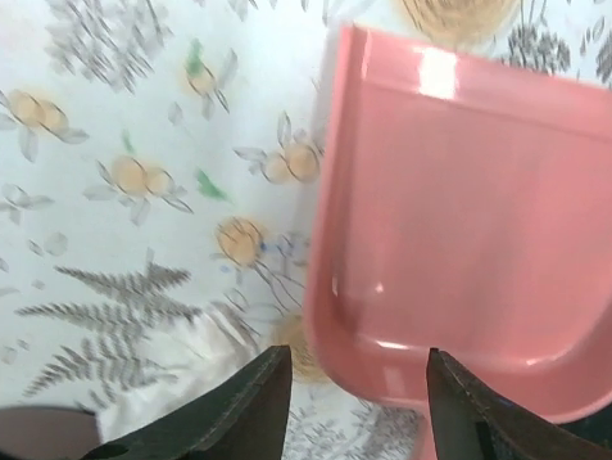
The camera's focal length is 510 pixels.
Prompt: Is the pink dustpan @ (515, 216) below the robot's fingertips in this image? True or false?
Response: False.

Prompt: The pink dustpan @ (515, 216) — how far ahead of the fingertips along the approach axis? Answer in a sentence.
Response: The approach depth from the fingertips to the pink dustpan @ (515, 216) is about 6.2 centimetres.

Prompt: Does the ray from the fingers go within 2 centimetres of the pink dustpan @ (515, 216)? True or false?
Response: False.

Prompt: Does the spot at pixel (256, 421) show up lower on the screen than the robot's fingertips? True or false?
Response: True.

